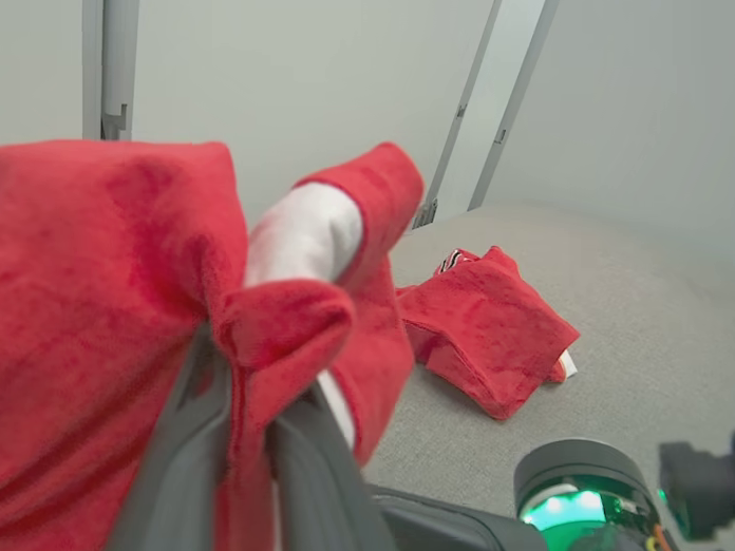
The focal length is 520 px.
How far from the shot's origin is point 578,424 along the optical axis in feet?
1.605

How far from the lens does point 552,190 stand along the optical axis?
1.455 metres

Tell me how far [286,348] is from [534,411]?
453mm

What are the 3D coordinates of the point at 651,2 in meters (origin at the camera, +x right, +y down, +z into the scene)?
(0.587, -0.574, 1.222)

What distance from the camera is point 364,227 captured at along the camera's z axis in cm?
9.9

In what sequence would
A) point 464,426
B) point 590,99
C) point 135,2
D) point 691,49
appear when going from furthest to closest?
1. point 590,99
2. point 691,49
3. point 135,2
4. point 464,426

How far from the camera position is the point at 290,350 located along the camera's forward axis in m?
0.080

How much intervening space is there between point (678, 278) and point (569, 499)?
92.9 cm

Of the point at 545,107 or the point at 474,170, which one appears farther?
the point at 474,170

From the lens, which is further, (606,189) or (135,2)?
(606,189)

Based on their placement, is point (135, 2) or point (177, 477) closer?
point (177, 477)

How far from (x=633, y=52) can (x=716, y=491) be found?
4.531 ft

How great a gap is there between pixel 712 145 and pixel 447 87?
22.43 inches

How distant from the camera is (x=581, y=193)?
140.8 cm

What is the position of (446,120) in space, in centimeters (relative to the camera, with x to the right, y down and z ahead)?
(19.9, -40.8, 144.6)

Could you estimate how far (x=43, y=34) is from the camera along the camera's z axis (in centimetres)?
51.8

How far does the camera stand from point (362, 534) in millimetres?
62

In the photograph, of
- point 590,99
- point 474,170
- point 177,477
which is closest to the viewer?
point 177,477

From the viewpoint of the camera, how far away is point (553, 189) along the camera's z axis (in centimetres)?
145.6

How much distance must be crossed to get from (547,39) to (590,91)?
16.9cm

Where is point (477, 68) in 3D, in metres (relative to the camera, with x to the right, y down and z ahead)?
(0.285, -0.552, 1.477)

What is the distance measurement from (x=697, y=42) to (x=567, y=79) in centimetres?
26.0

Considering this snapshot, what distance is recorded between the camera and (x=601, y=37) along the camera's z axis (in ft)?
4.259
